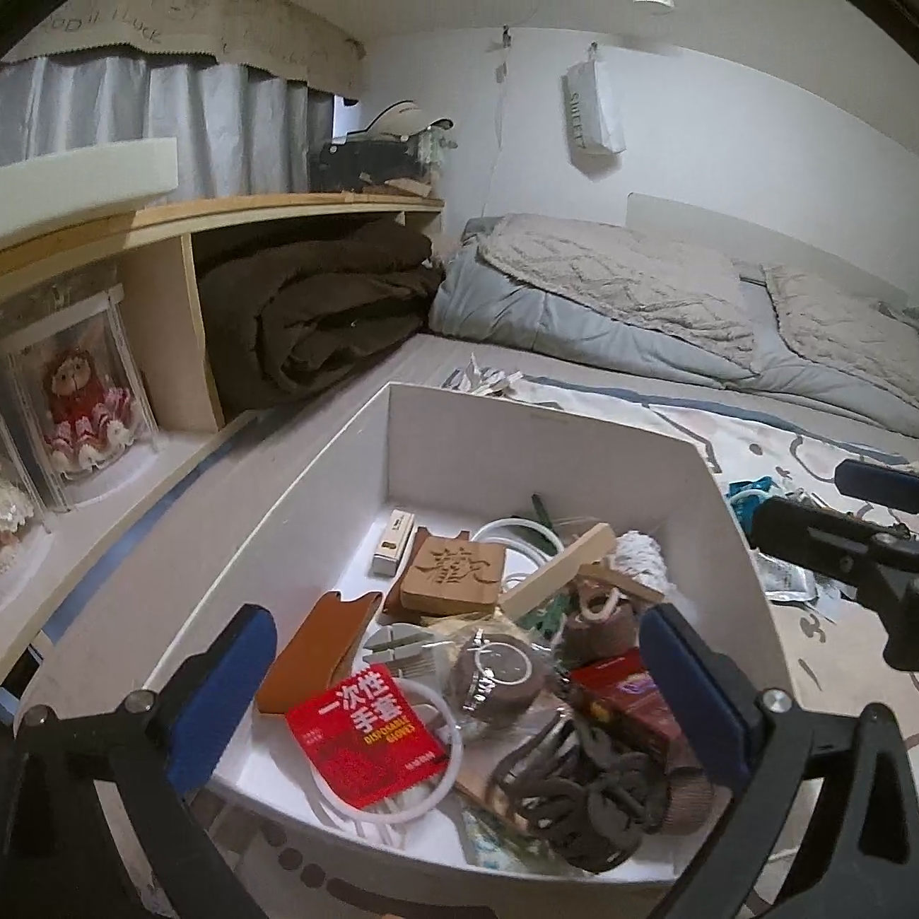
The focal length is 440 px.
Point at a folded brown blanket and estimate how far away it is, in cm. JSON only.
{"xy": [317, 312], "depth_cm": 49.0}
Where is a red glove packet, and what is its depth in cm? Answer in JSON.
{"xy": [367, 732], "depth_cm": 18.2}
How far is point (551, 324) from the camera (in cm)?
83.2
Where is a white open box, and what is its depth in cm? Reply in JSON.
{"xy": [551, 453], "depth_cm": 35.0}
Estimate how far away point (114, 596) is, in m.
0.296
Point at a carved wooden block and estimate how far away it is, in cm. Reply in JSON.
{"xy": [455, 570], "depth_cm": 29.7}
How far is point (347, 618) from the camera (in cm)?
25.4
